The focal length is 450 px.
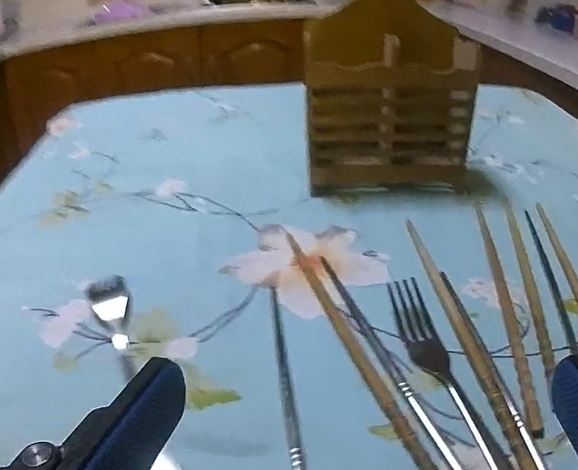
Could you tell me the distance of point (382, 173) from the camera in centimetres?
39.1

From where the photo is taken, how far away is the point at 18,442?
19.7cm

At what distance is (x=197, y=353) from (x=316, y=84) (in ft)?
0.72

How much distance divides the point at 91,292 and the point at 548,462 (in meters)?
0.30

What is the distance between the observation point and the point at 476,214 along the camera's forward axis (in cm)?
36.3

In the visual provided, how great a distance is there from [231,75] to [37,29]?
1.01 metres

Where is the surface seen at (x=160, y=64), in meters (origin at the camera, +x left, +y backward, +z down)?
(0.420, -1.330, -0.527)

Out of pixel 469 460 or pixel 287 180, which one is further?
pixel 287 180

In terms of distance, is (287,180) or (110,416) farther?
(287,180)

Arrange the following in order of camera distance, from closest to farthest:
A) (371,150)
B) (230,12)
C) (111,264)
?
1. (111,264)
2. (371,150)
3. (230,12)

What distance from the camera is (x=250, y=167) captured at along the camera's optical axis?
17.74 inches

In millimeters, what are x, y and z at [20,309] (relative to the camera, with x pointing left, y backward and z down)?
(197, -285, 53)

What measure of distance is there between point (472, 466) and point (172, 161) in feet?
1.32

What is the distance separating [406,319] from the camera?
10.58 inches

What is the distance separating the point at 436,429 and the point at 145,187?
1.109 feet

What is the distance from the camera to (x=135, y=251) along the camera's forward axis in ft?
1.12

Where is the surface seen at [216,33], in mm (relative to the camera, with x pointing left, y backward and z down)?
(240, -1293, -610)

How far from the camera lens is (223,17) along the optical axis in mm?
1263

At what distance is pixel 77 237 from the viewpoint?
36.0cm

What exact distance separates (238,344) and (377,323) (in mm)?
84

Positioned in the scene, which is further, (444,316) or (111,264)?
(111,264)

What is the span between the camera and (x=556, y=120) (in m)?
0.56

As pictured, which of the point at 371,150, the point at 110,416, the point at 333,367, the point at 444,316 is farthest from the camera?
the point at 371,150
